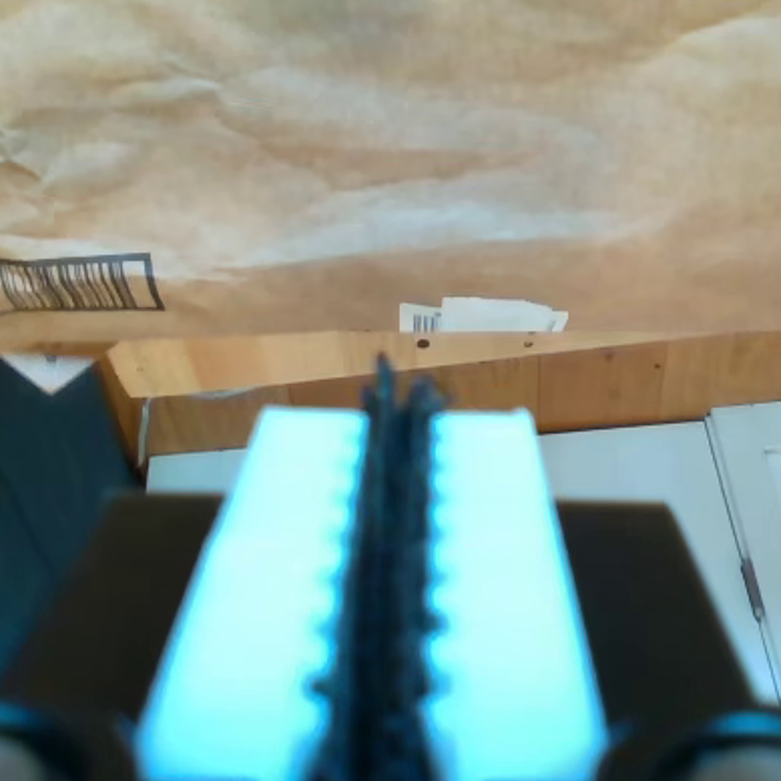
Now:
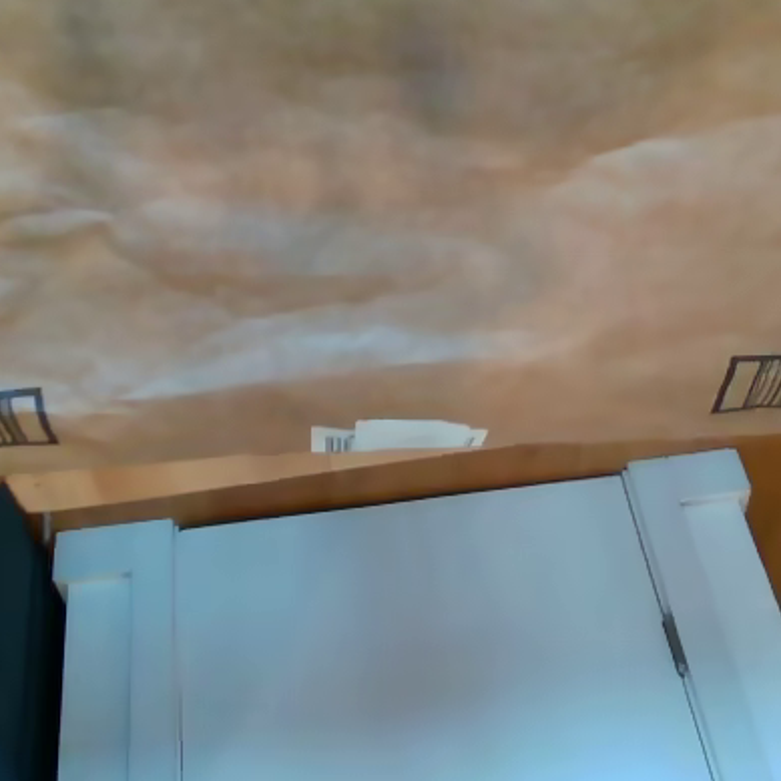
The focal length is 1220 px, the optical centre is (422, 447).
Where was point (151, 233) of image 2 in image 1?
[256, 103]
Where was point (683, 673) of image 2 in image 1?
[760, 618]
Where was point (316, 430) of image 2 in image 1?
[404, 307]
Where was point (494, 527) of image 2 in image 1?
[574, 468]
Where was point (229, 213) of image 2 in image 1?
[329, 84]
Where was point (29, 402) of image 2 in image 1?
[138, 266]
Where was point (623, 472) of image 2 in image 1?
[706, 418]
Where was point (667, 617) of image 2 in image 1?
[746, 562]
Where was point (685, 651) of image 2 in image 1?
[763, 597]
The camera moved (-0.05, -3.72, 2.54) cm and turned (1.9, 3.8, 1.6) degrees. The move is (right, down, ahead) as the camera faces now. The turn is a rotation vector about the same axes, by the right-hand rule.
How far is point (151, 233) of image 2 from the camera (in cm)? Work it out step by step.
Match in image 1: (256, 103)
Lens distortion: small
With the camera's turn undone = (256, 103) rotated by (-1.9, -3.8, -1.6) degrees = (165, 148)
Disparity in y = 148 − 233 = -85 px
Pixels from centre = 148 − 447 = -299 px
Depth = (focal length × move down − pixels from centre × move ahead) ÷ disparity = (1220 × (-3.72) − (-299) × 2.54) ÷ (-85) = (-4538.4 − (-759.46)) ÷ (-85) = -3778.94 ÷ (-85) = 44.5 cm
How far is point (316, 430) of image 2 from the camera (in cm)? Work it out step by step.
Match in image 1: (404, 307)
Lens distortion: small
With the camera's turn undone = (404, 307) rotated by (-1.9, -3.8, -1.6) degrees = (320, 349)
Disparity in y = 349 − 430 = -81 px
Pixels from centre = 349 − 447 = -98 px
Depth = (focal length × move down − pixels from centre × move ahead) ÷ disparity = (1220 × (-3.72) − (-98) × 2.54) ÷ (-81) = (-4538.4 − (-248.92)) ÷ (-81) = -4289.48 ÷ (-81) = 53.0 cm
